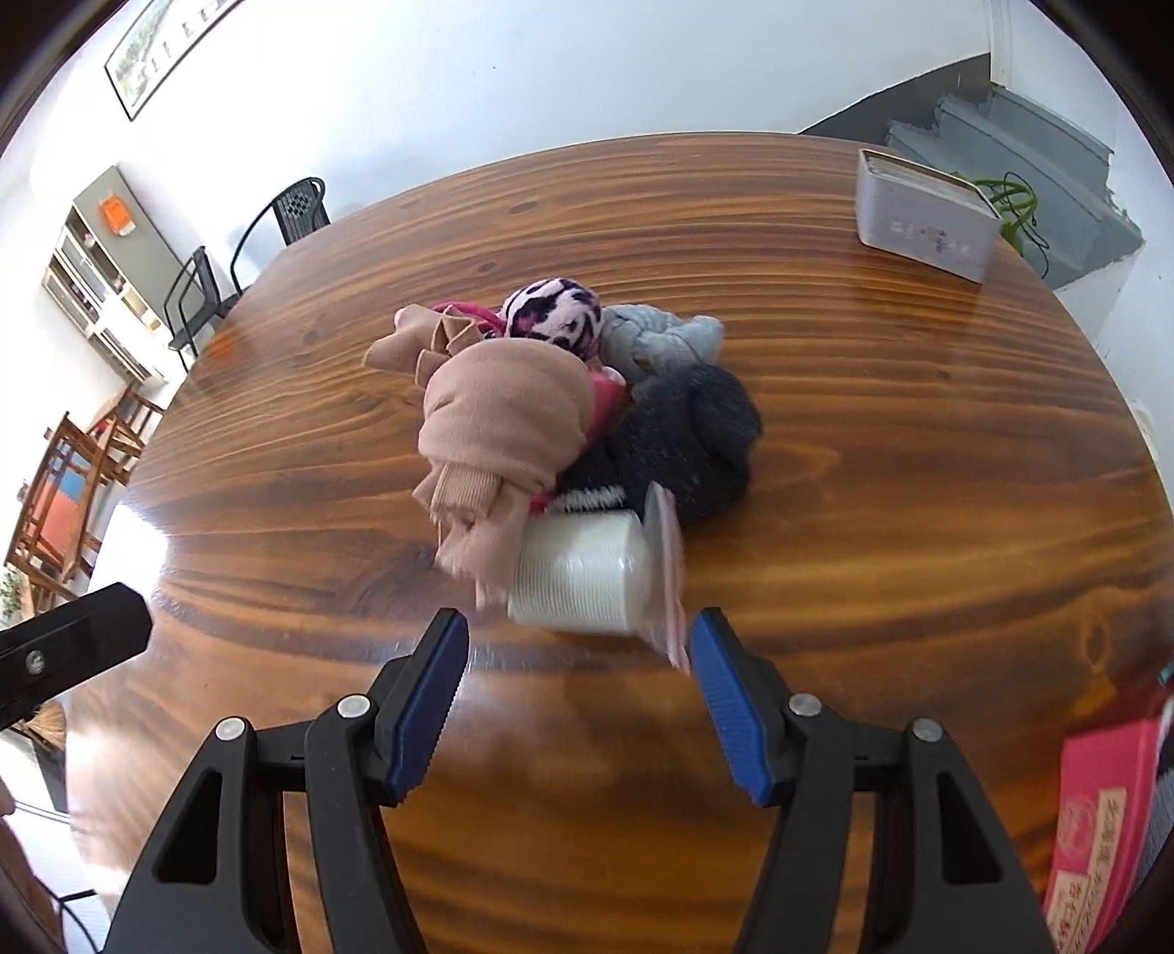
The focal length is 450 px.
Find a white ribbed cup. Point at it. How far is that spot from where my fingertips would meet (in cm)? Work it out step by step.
Where the fingertips would meet: pixel (581, 625), depth ~ 12.9 cm
White ribbed cup: pixel (580, 573), depth ~ 12.6 cm
Forward = object depth - fingertip depth = 12.6 - 12.9 = -0.3 cm
Right of the fingertips ~ 0.0 cm
Down from the fingertips ~ -1.6 cm
Straight-line distance = sqrt(forward**2 + right**2 + down**2) = sqrt((-0.3)**2 + 0.0**2 + (-1.6)**2) = 1.6 cm
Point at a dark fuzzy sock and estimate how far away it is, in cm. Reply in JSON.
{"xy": [690, 441], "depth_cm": 12.7}
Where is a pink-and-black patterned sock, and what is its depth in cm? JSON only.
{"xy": [555, 316], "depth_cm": 15.4}
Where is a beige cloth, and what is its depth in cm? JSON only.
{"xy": [500, 419], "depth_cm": 11.8}
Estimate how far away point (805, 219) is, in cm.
26.3
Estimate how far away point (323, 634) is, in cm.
17.8
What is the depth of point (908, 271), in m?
0.215
